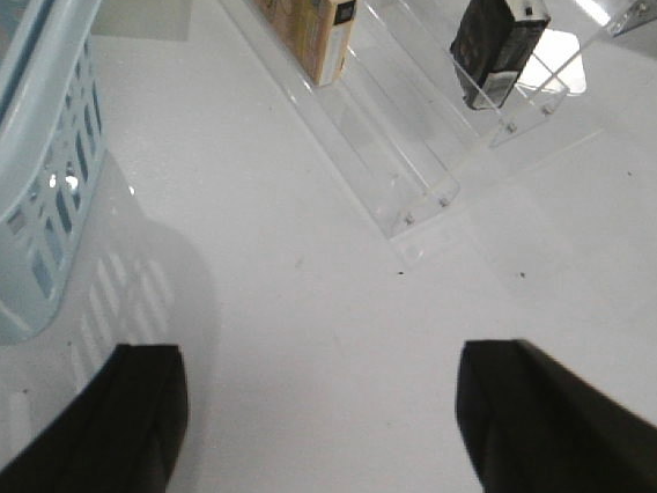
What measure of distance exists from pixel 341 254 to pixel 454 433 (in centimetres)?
13.5

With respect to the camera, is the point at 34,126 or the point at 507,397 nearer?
the point at 507,397

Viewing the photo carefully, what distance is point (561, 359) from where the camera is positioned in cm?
38.9

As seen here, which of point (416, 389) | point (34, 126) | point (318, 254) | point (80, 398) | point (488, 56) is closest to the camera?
point (80, 398)

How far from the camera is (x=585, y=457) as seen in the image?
8.1cm

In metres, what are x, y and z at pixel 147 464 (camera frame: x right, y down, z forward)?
(-0.027, 0.032, 0.086)

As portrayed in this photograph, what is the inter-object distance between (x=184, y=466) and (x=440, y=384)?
16.2cm

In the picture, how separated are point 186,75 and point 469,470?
348 millimetres

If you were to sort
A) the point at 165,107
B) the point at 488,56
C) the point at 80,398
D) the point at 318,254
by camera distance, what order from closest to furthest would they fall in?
the point at 80,398, the point at 488,56, the point at 318,254, the point at 165,107

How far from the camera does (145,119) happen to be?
0.424 metres

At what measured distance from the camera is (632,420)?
83 mm

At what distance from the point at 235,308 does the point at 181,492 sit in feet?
0.362

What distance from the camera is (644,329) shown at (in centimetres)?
40.9

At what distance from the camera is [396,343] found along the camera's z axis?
14.81 inches

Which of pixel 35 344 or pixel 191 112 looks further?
pixel 191 112

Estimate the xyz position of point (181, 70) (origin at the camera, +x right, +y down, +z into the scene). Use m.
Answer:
(-0.118, -0.141, 0.451)

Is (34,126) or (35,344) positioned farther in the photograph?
(35,344)

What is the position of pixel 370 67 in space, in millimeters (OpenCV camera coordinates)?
(36, -152, 484)

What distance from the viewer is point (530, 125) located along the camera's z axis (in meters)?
0.366

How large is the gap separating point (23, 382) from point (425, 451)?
0.239 metres

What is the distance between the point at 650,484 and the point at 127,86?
1.447ft

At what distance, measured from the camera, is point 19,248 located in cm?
25.6

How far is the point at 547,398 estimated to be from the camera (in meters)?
0.093
